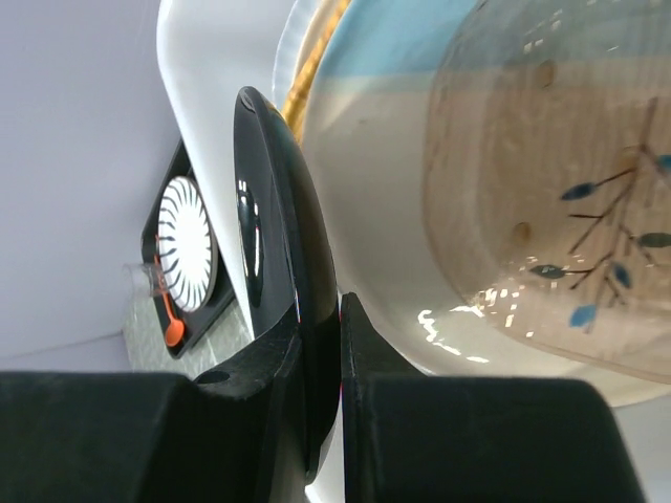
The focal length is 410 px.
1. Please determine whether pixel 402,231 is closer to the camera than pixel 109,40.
Yes
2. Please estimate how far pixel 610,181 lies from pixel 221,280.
49.1 centimeters
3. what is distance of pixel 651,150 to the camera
14.2 centimeters
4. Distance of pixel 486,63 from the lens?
15.7 centimeters
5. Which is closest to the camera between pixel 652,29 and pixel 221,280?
Pixel 652,29
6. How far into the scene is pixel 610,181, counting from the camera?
15.1 centimeters
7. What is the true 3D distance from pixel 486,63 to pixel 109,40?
42.4 centimeters
